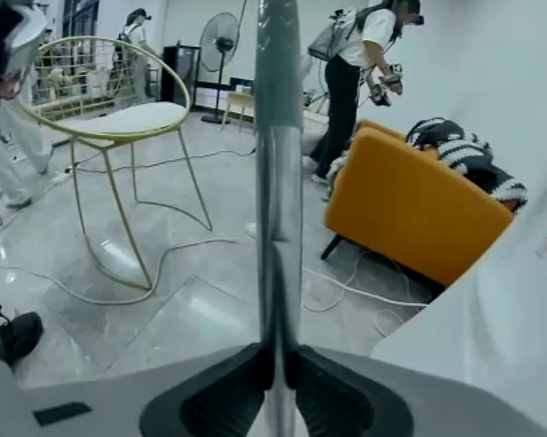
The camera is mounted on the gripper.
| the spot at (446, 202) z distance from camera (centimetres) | 56.1 |
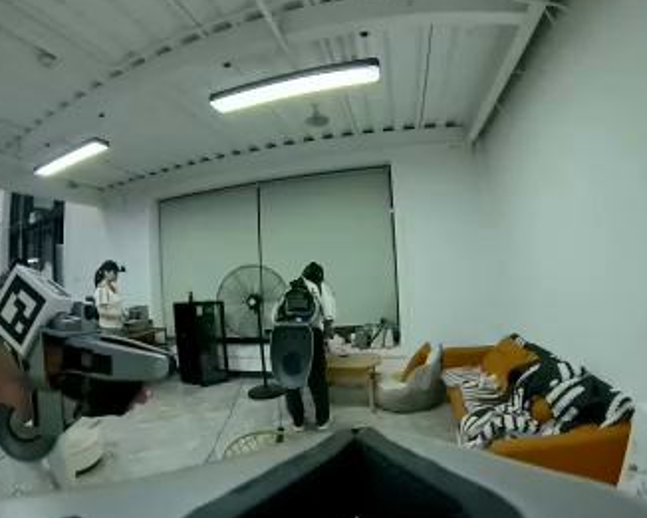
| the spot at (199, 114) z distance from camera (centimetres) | 271.4 |
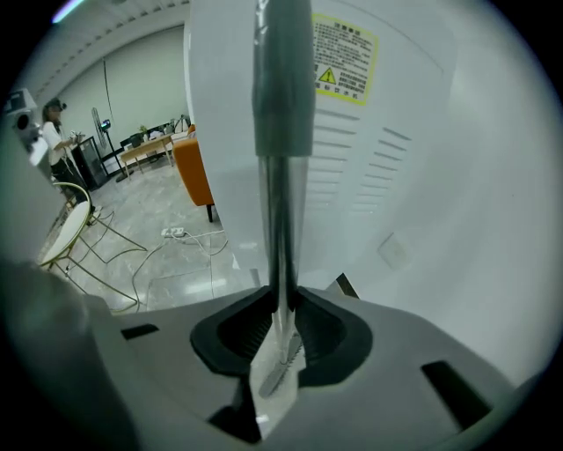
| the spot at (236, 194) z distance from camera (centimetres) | 14.4 |
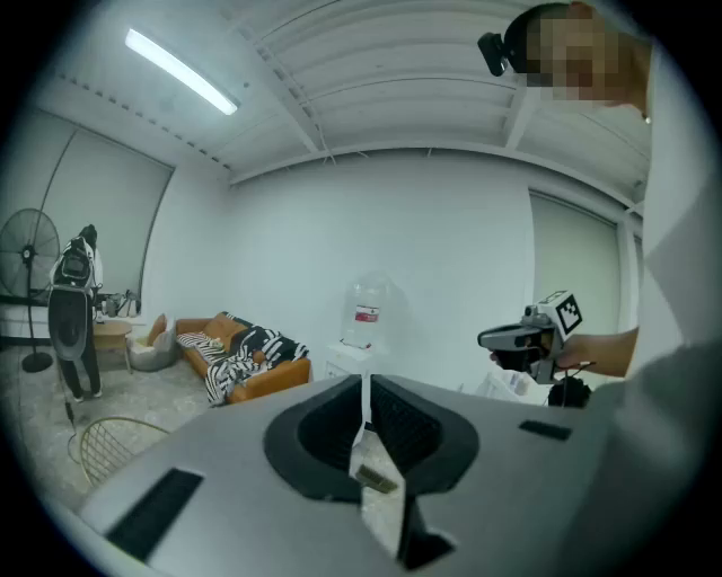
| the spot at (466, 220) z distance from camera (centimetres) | 124.7 |
